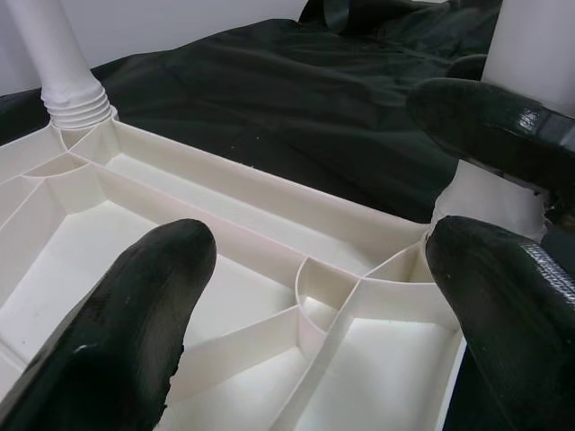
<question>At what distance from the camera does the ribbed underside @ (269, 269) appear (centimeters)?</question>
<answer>About 20.0 cm from the camera.</answer>
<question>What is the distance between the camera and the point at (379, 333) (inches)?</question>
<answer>That's 6.8 in.</answer>
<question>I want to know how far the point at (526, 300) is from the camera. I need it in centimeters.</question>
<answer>About 6.3 cm.</answer>
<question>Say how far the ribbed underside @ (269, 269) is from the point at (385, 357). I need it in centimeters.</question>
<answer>Somewhere around 7.4 cm.</answer>
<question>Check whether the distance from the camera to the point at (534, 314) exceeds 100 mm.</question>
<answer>Nope</answer>
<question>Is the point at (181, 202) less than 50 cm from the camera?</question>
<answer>Yep</answer>
